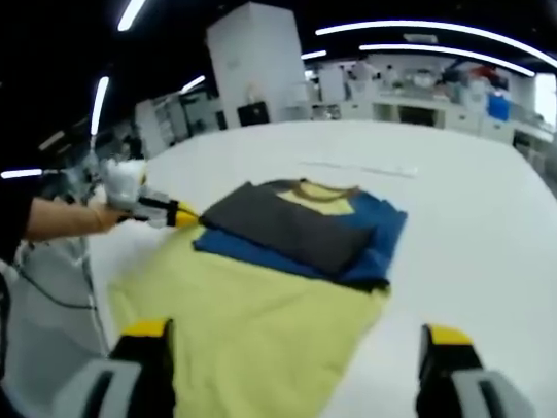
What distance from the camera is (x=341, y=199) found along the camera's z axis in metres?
0.359

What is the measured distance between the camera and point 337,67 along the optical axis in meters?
2.023

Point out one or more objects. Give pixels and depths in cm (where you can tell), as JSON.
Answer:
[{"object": "large white table", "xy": [490, 224]}, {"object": "folded garment", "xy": [300, 227], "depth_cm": 31.0}, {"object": "template", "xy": [253, 322], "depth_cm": 19.9}]

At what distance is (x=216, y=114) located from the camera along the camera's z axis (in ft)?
11.036

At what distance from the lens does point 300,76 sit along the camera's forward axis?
296.5 centimetres

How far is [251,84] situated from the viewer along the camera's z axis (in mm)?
2619

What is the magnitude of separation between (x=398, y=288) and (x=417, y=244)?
81 millimetres

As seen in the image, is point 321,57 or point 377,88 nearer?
point 377,88

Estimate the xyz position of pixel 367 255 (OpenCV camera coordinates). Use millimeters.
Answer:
(102, 53, 230)

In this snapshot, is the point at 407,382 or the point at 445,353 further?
the point at 407,382

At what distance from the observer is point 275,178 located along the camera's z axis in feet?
1.692

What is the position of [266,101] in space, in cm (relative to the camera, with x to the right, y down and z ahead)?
(-18.2, -144.0, 264.1)

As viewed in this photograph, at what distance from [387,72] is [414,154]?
619.6 centimetres

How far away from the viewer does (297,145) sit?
0.745 metres

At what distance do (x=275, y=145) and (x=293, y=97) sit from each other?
218.3 centimetres

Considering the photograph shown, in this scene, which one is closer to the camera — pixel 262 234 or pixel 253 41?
pixel 262 234

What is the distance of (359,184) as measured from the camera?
1.330ft

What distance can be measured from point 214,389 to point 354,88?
2.651 m
